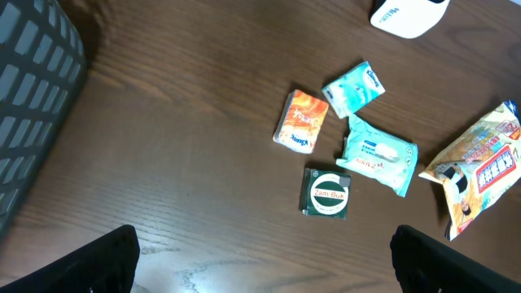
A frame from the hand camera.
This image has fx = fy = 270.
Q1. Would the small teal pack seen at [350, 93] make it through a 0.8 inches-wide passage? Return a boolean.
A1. false

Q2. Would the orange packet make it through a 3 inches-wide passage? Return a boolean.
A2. true

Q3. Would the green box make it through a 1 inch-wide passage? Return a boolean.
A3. false

